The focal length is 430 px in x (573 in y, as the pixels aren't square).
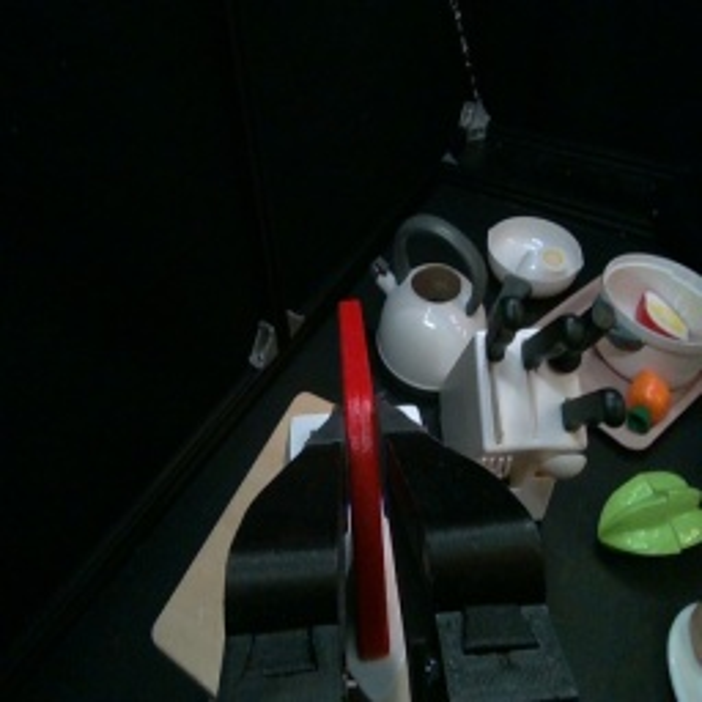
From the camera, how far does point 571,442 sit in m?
0.26

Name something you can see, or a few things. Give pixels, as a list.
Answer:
- white bowl (651,297)
- white knife block (514,398)
- white kettle (431,311)
